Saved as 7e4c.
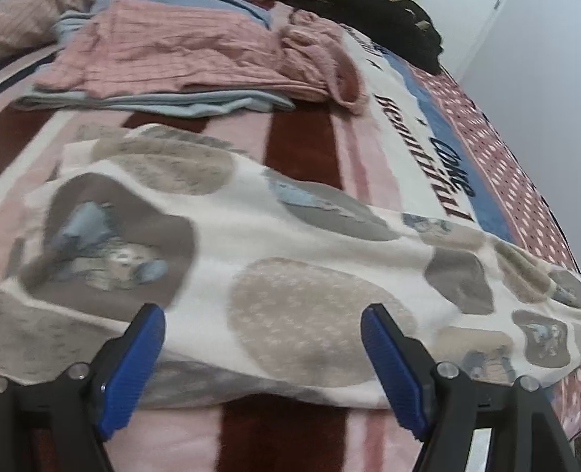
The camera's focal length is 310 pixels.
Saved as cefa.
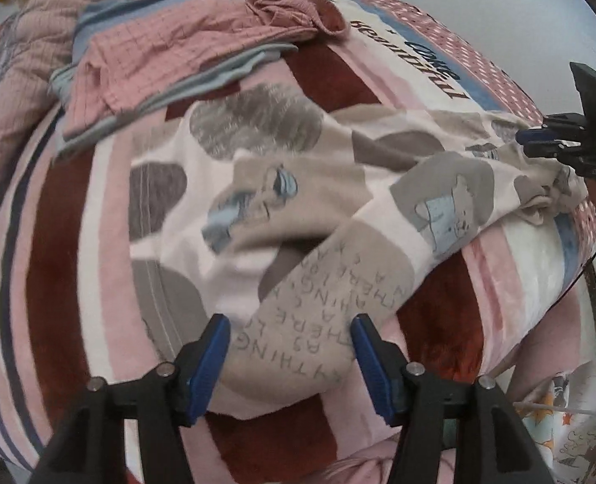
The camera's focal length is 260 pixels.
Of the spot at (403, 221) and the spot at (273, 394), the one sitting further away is the spot at (403, 221).
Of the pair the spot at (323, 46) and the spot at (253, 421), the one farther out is the spot at (323, 46).
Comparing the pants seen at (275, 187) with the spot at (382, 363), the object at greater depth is the pants seen at (275, 187).
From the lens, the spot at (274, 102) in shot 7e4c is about 32.0 centimeters away.
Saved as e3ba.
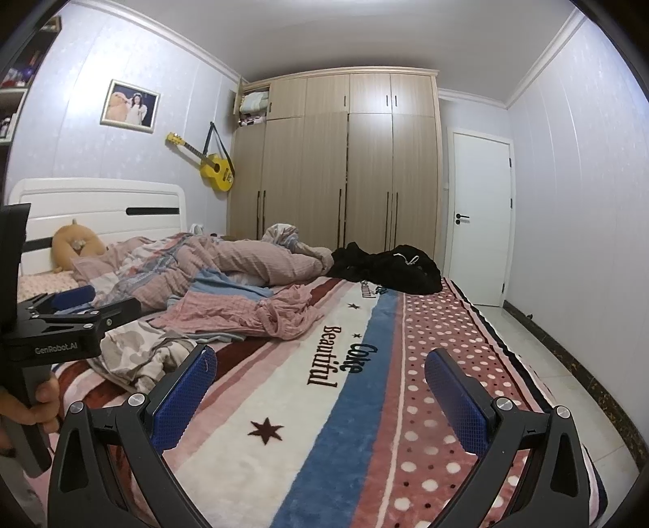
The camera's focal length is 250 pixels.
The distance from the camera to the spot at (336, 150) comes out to 211.4 centimeters.
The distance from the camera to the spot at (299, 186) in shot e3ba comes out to 227.2 centimeters.
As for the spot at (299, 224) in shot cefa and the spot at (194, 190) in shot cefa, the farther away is the spot at (194, 190) in shot cefa.
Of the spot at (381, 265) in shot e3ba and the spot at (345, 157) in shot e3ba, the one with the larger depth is the spot at (345, 157) in shot e3ba.
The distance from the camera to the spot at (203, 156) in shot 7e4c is 21.3 centimeters.
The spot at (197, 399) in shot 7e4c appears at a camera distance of 13.8 centimeters.
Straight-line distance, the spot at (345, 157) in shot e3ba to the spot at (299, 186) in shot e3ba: 52.0 centimeters.
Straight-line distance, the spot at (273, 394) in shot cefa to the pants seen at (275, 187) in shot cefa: 10.7 centimeters.
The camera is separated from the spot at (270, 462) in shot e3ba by 24.7 centimeters.
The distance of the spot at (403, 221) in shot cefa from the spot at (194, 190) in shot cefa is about 13.2 centimeters.
